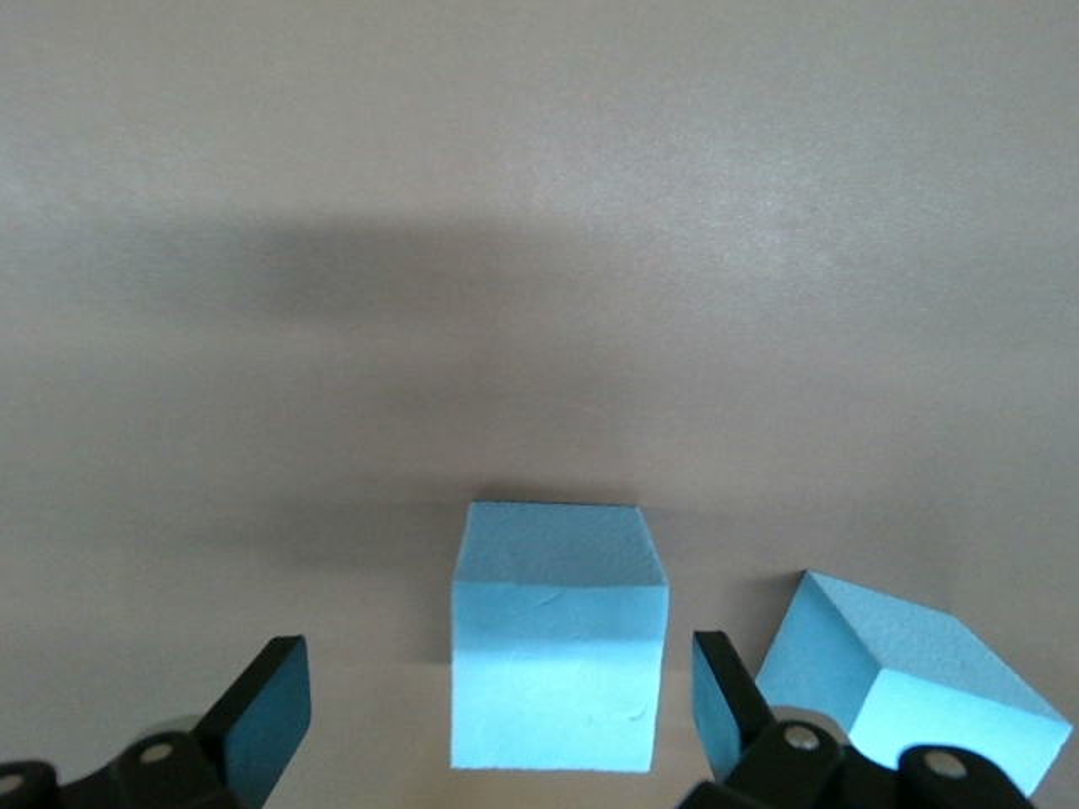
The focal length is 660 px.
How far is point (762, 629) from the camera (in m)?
0.240
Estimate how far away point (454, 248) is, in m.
0.206
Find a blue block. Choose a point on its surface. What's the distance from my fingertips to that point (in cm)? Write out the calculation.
Where the fingertips would meet: pixel (500, 644), depth: about 16.4 cm
Blue block: pixel (557, 658), depth: about 18.0 cm
Forward = object depth - fingertip depth = 18.0 - 16.4 = 1.6 cm
Right of the fingertips: about 1.5 cm
Down from the fingertips: about 1.0 cm
Distance = sqrt(forward^2 + right^2 + down^2) = sqrt(1.6^2 + 1.5^2 + 1.0^2) = 2.4 cm
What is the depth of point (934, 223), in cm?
20.2
